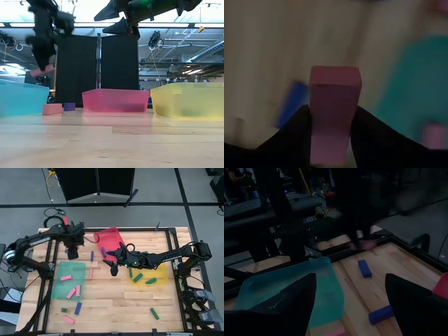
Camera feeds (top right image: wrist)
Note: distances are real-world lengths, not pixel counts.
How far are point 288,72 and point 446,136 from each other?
0.234 m
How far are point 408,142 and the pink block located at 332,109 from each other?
0.035 m
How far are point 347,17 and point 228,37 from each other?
0.158 m
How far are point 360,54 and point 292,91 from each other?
0.100 m
